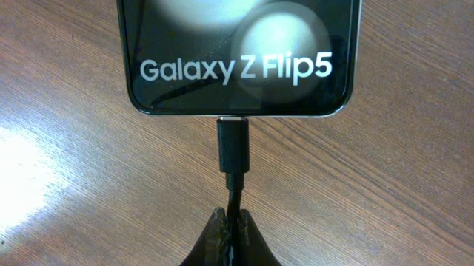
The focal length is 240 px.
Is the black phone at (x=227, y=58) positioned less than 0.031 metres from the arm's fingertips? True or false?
False

